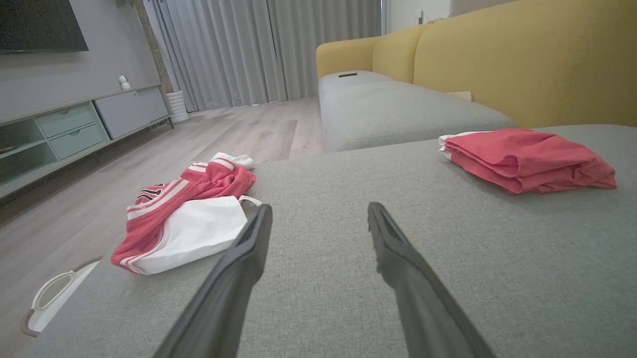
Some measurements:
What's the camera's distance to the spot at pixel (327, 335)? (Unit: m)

0.195 m

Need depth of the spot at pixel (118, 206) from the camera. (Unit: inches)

49.9 in

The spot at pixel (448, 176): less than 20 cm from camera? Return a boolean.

false

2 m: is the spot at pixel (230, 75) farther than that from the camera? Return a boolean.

true

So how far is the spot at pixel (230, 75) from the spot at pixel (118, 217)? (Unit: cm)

309.8 cm

